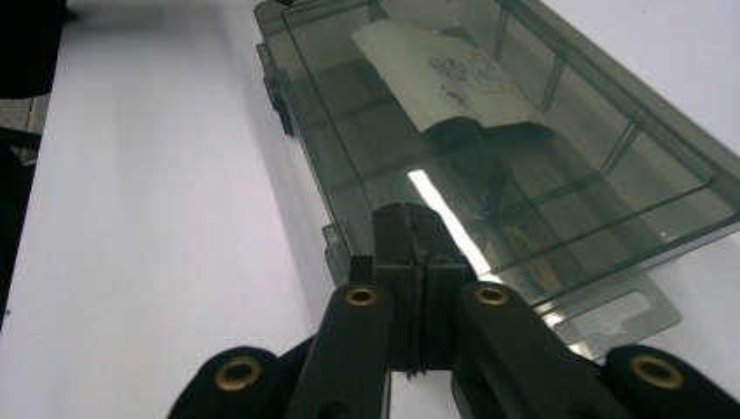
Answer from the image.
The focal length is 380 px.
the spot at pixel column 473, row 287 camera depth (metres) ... 0.07
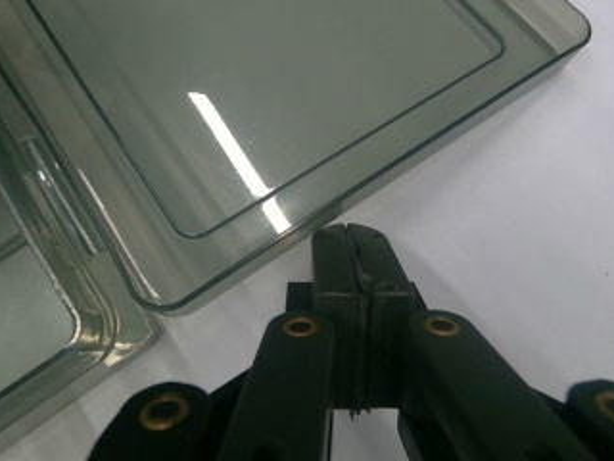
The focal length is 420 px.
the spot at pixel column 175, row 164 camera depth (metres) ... 0.12
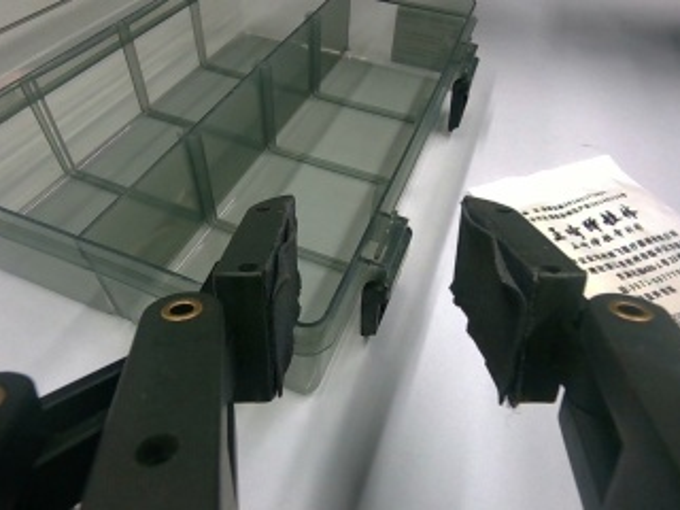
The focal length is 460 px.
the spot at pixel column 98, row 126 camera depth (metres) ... 0.19
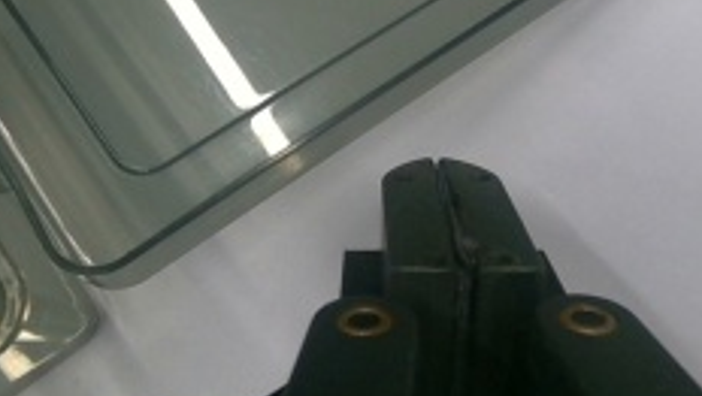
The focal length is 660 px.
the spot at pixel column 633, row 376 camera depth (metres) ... 0.06
